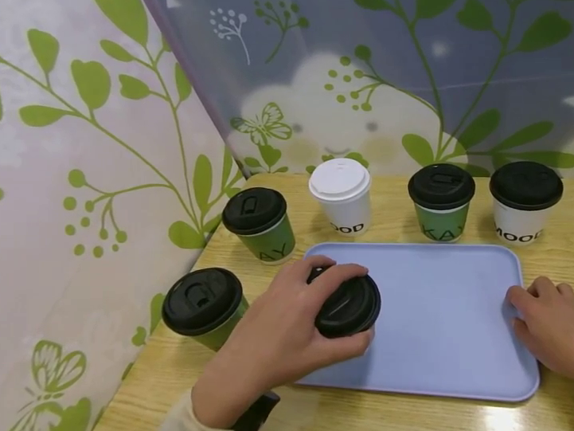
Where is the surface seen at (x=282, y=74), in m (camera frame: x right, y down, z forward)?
(-0.008, -0.241, 0.620)

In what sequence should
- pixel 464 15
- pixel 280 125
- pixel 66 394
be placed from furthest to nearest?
pixel 280 125
pixel 66 394
pixel 464 15

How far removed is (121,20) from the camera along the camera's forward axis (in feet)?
1.76

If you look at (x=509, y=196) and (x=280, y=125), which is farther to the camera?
(x=280, y=125)

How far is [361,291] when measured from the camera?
15.41 inches

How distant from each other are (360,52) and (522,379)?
49.0 cm

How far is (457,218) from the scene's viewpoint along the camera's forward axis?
0.53m

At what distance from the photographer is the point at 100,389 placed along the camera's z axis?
0.53 meters

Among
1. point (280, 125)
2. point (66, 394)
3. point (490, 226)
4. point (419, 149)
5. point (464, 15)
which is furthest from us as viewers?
point (280, 125)

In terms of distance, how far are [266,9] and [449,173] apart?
0.35 m

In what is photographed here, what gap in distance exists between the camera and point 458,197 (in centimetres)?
47.7

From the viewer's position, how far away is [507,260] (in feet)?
1.67

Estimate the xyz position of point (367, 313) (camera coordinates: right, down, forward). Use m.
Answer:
(0.078, 0.105, 0.387)

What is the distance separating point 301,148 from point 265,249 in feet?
0.76

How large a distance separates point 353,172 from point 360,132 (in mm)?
136

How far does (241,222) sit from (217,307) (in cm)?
13.8

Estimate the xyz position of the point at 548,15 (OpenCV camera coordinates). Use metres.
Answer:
(0.303, -0.261, 0.406)

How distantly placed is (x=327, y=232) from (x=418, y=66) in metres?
0.31

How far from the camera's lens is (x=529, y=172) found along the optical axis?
45.5 centimetres

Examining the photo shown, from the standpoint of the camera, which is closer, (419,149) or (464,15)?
(464,15)

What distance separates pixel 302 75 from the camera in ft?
1.99

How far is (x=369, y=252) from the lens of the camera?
594 millimetres
